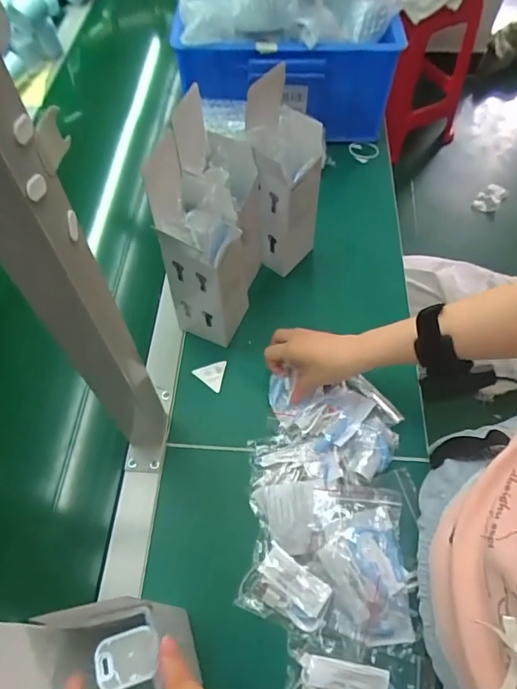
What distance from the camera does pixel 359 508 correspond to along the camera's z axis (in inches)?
18.90

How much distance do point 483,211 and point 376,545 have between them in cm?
171.3

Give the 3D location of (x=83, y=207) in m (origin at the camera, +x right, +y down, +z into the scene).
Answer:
(-0.477, -0.375, 1.280)

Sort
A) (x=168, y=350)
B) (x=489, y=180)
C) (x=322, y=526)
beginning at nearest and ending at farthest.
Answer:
(x=322, y=526) → (x=168, y=350) → (x=489, y=180)

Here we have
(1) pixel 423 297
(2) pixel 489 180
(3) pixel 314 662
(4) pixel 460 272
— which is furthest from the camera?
(2) pixel 489 180

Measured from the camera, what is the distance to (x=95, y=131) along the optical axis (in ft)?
3.805

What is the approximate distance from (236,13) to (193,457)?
586mm

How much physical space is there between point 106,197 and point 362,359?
1026 mm

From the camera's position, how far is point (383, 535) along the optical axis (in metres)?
0.472

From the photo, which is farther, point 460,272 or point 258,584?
point 460,272

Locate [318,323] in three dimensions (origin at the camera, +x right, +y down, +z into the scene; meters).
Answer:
(0.098, -0.035, 0.768)

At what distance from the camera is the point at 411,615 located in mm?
446

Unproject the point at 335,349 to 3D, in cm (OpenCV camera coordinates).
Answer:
(8.2, 0.5, 50.0)

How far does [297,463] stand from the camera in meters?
0.508

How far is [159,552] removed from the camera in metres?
0.498

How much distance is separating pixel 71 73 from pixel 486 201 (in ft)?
5.061

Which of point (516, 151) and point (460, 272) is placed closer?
point (460, 272)

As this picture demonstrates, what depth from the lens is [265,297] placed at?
0.715 metres

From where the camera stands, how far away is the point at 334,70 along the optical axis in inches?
27.44

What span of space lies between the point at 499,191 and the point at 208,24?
160.3 centimetres

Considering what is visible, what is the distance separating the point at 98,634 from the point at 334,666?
230 millimetres

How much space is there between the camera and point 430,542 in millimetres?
390

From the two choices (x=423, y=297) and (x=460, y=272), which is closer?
(x=423, y=297)
